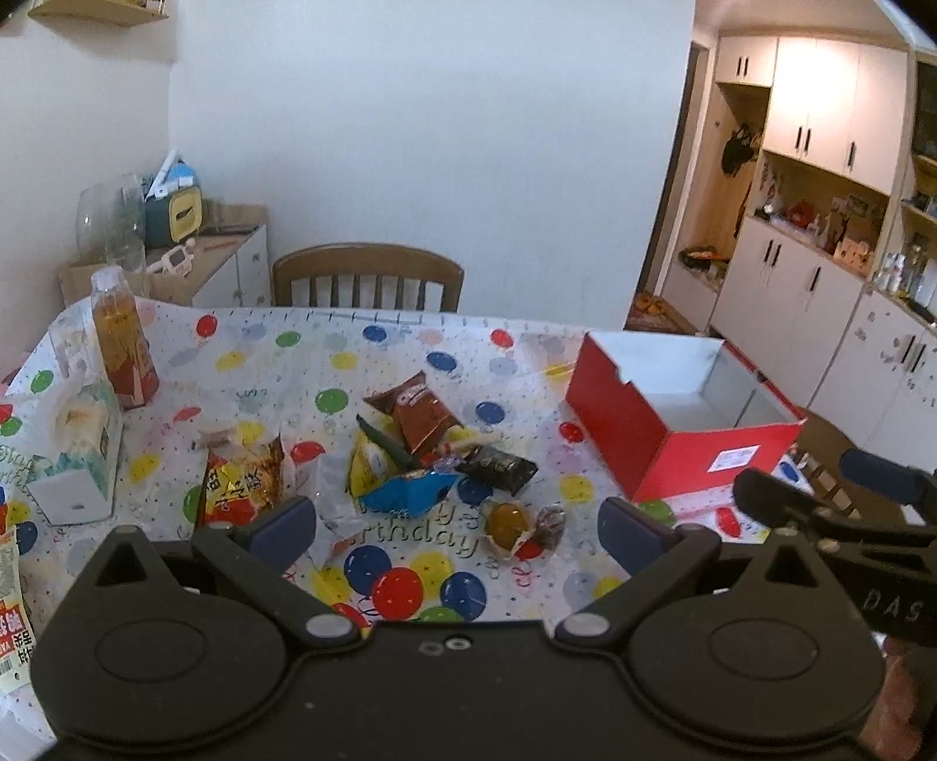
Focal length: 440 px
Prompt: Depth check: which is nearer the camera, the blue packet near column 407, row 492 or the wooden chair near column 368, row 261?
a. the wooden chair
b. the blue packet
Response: b

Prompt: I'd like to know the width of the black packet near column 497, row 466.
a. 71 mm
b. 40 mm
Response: b

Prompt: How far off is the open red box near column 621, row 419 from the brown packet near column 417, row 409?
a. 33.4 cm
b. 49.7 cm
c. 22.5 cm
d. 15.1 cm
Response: c

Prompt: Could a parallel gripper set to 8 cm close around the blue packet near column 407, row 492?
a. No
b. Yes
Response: b

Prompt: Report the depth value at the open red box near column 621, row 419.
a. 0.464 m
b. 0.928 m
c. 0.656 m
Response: a

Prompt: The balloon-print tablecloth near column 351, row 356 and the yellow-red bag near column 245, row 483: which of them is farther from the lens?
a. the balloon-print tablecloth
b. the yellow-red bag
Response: a

